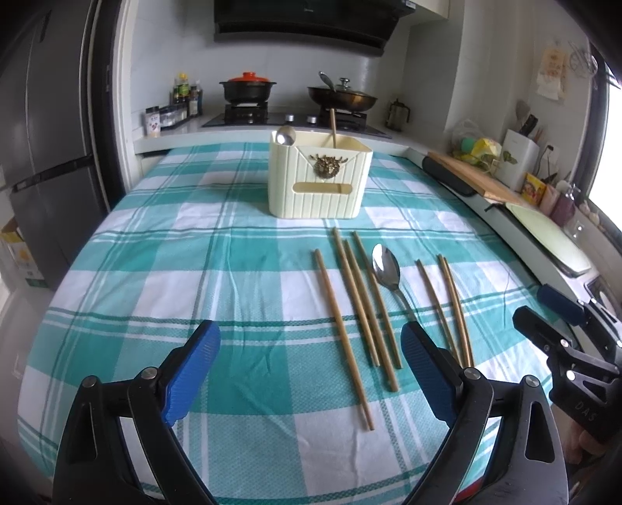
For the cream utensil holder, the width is 6.3 inches.
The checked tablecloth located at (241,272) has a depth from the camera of 11.5 inches.
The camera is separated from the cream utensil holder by 14.4 inches.
